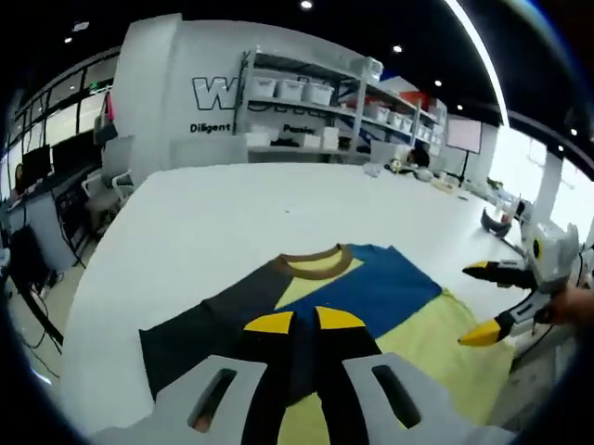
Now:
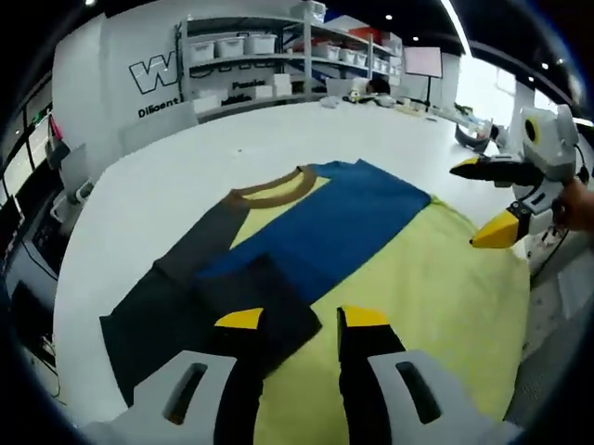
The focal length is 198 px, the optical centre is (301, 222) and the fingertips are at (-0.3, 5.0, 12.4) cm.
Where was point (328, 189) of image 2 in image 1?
[360, 271]
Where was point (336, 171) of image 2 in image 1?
[369, 254]
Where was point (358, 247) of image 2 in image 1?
[375, 326]
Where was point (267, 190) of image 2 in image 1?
[310, 262]
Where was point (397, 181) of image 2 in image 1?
[417, 272]
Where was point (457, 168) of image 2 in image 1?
[469, 268]
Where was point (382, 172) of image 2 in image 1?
[407, 262]
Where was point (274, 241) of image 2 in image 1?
[311, 310]
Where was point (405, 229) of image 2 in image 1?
[414, 315]
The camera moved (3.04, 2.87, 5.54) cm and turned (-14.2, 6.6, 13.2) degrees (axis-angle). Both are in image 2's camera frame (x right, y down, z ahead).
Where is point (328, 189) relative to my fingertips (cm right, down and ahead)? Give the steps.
Same point in image 1: (360, 271)
Lens distortion: too large to triangulate
Estimated depth ≈ 27.1 cm
Right of the camera = (x - centre x) · depth / focal length = (328 - 301) · 27.1 / 198 = 3.7 cm
Down from the camera = (y - centre y) · depth / focal length = (189 - 222) · 27.1 / 198 = -4.5 cm
From the fingertips = (right, down, depth) - fingertips = (3.7, -4.5, 27.1) - (-0.3, 5.0, 12.4) = (4.0, -9.5, 14.7) cm
Between the fingers? no
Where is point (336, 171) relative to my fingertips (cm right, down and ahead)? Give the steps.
Same point in image 1: (369, 254)
Lens distortion: too large to triangulate
Estimated depth ≈ 31.5 cm
Right of the camera ≈ 5.7 cm
Down from the camera ≈ -8.5 cm
From the fingertips = (right, down, depth) - fingertips = (5.7, -8.5, 31.5) - (-0.3, 5.0, 12.4) = (6.0, -13.5, 19.1) cm
Between the fingers? no
